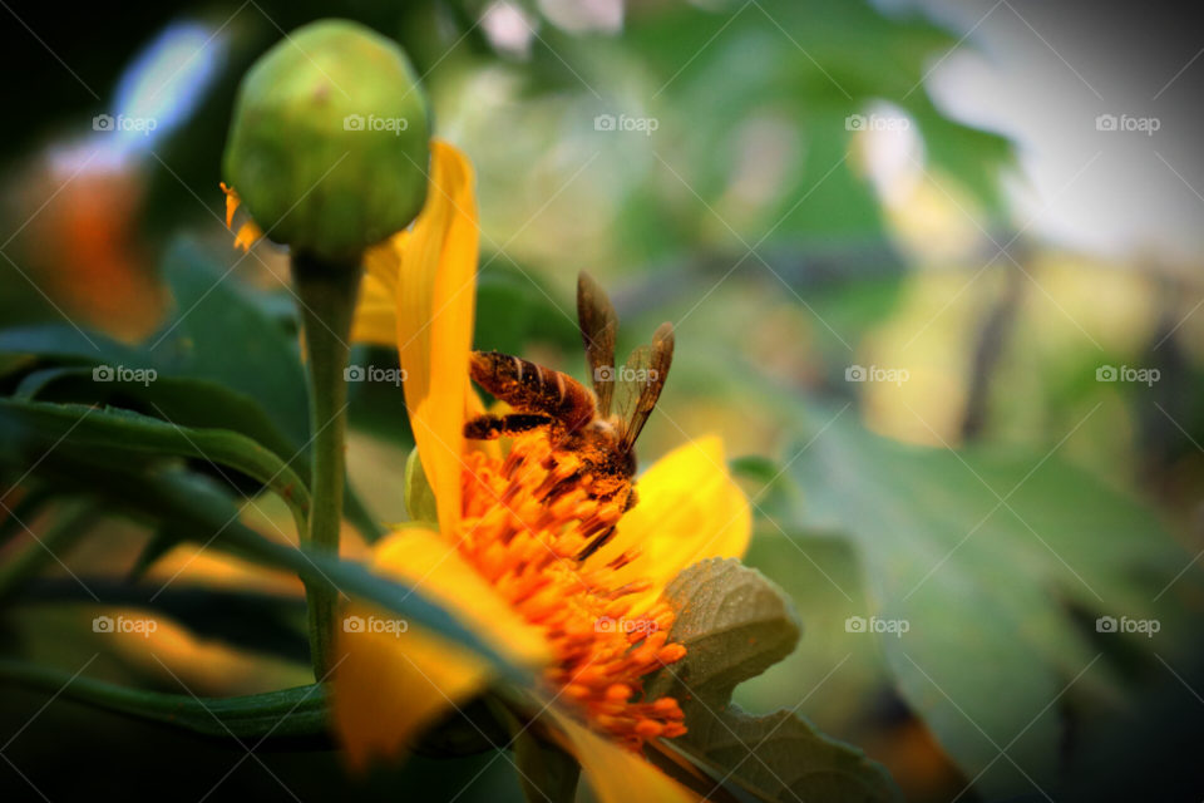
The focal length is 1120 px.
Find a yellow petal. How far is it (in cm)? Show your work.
Pixel: (442, 321)
Opposite edges: (442, 528), (445, 144)
Size in pixels = sqrt((445 - 442)**2 + (528 - 144)**2) = 384 px
True size ~ 2.4 cm
Depth = focal length * true size / size in pixels = 1120 * 2.4 / 384 = 7.0 cm
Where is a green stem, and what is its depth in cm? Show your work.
Pixel: (326, 420)
Opposite edges: (322, 676), (326, 262)
Size in pixels = sqrt((326 - 322)**2 + (676 - 262)**2) = 414 px
True size ~ 2.3 cm
Depth = focal length * true size / size in pixels = 1120 * 2.3 / 414 = 6.2 cm
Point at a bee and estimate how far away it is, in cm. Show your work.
Pixel: (582, 404)
Opposite edges: (580, 274), (607, 540)
Size in pixels = sqrt((607 - 580)**2 + (540 - 274)**2) = 267 px
True size ~ 1.9 cm
Depth = focal length * true size / size in pixels = 1120 * 1.9 / 267 = 8.0 cm
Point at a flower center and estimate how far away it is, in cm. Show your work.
Pixel: (570, 595)
Opposite edges: (477, 452), (655, 735)
Size in pixels = sqrt((655 - 477)**2 + (735 - 452)**2) = 334 px
True size ~ 2.1 cm
Depth = focal length * true size / size in pixels = 1120 * 2.1 / 334 = 7.0 cm
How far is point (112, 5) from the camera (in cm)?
8.5
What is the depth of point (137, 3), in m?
0.087
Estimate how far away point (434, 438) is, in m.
0.070
